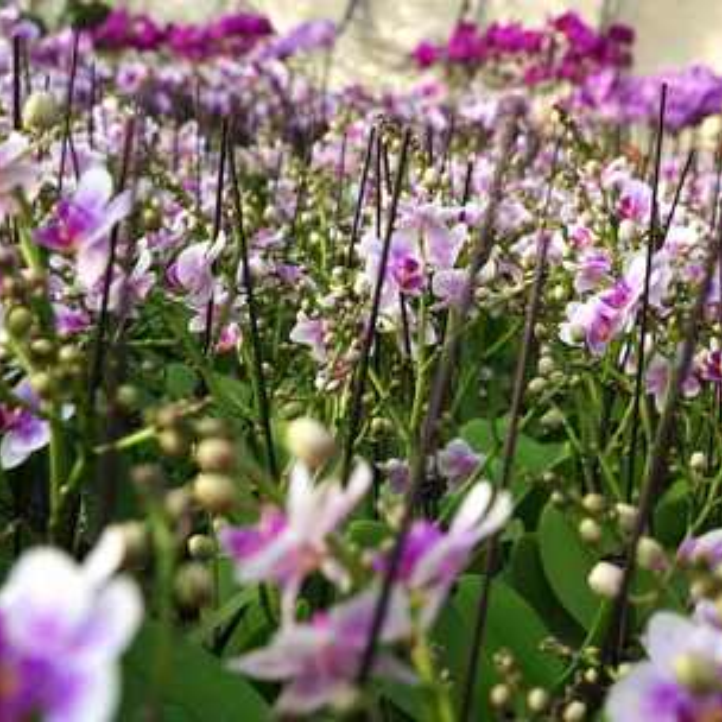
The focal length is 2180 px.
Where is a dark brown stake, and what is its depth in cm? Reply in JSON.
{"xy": [433, 409], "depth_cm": 75.9}
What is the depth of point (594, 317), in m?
1.162
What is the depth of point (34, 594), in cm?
59.4
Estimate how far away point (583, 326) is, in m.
1.160
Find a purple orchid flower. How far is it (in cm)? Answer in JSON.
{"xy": [295, 533], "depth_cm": 65.9}
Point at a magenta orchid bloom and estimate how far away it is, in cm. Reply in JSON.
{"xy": [328, 654], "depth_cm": 66.7}
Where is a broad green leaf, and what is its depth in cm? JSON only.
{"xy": [568, 566], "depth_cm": 117.1}
